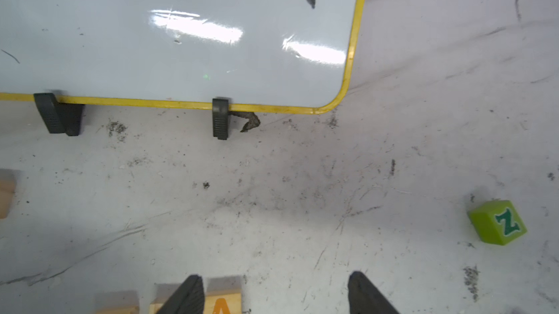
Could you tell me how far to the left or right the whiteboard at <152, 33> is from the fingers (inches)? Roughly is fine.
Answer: 4 inches left
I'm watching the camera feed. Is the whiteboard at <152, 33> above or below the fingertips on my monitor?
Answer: above
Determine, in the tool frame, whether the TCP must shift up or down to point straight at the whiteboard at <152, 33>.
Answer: up
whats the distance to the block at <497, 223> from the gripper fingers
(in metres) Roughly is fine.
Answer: 0.23 metres
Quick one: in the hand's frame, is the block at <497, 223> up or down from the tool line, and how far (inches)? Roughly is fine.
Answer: 2 inches down
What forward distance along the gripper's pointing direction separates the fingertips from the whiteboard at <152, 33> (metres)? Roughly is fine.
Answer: 0.13 metres
